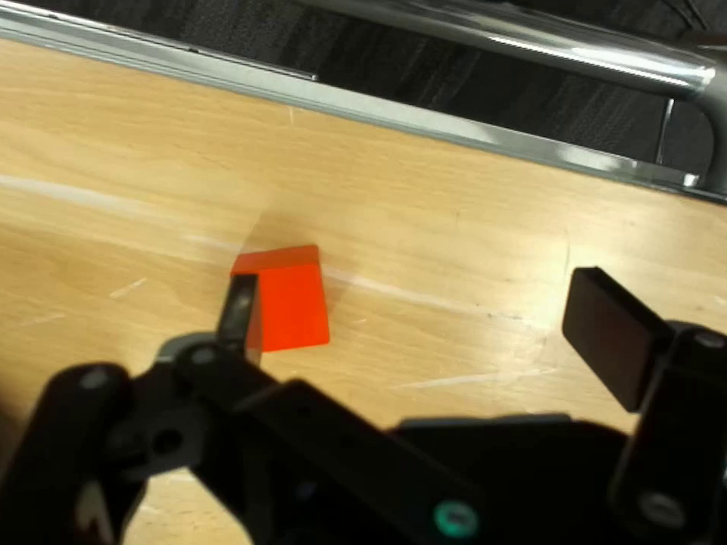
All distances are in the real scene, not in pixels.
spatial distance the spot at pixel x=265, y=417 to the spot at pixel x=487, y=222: 19.5 centimeters
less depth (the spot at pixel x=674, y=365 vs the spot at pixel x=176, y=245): the spot at pixel x=674, y=365
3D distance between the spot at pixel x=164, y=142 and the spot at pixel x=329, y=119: 7.5 centimeters
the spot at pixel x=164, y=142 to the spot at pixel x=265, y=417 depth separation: 16.3 centimeters
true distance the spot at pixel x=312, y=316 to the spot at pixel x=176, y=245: 7.6 centimeters
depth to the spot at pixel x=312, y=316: 23.6 centimeters
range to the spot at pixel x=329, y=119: 24.6 centimeters
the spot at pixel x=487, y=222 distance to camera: 26.0 centimeters
